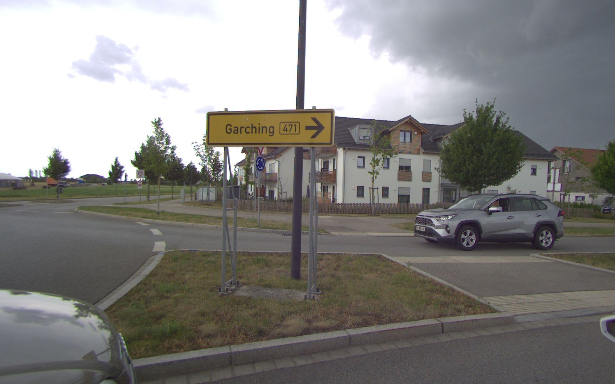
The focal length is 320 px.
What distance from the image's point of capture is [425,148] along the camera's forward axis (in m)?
32.7

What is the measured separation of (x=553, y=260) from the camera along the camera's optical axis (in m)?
7.26

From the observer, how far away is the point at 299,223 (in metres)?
14.3

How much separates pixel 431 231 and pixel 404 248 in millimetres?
1644

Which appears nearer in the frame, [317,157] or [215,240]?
[215,240]

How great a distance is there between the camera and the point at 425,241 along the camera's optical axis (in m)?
10.2

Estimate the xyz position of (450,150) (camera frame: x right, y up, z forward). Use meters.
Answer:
(8.28, 2.46, 18.57)

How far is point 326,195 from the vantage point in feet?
122

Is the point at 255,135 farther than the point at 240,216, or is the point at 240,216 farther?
the point at 240,216

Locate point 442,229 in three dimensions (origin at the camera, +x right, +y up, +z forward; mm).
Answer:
(3846, -983, 9114)

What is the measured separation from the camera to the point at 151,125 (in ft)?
59.2

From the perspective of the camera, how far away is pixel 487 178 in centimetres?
1754

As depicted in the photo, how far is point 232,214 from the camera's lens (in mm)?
18775

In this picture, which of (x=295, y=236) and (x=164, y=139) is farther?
(x=164, y=139)

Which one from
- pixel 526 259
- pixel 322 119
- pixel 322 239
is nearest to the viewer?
pixel 322 119

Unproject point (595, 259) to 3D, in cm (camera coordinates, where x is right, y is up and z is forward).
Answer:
(657, -144, 725)

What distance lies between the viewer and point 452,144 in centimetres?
1852

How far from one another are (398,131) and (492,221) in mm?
24925

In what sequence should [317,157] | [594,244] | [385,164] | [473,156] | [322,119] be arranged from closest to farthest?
[322,119]
[594,244]
[473,156]
[385,164]
[317,157]

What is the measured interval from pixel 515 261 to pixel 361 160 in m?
25.3

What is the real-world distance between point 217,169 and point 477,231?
36980 millimetres

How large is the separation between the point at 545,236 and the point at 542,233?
0.16 meters

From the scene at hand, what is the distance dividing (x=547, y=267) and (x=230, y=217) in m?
13.4
